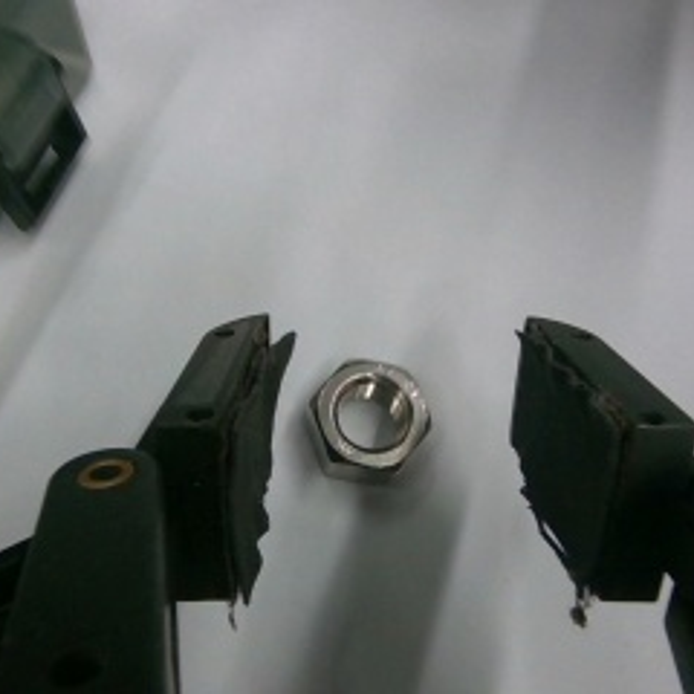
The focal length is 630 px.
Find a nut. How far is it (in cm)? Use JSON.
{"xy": [365, 383], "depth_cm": 11.8}
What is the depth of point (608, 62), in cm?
17.4
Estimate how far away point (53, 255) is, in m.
0.134
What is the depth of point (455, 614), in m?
0.113
